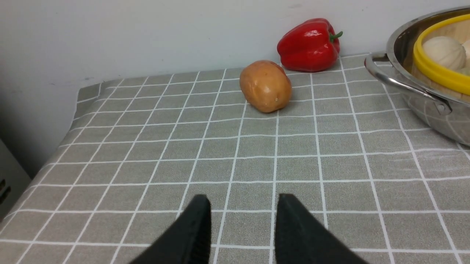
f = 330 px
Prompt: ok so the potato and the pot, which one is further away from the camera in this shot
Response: the potato

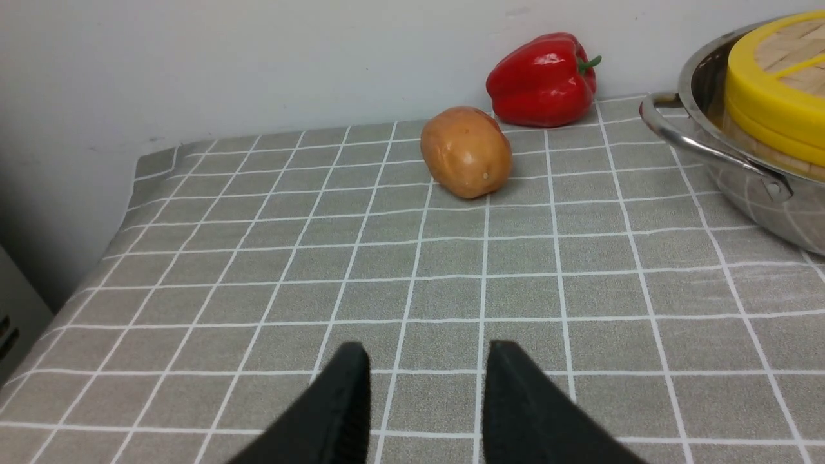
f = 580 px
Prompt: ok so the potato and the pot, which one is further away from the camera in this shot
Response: the potato

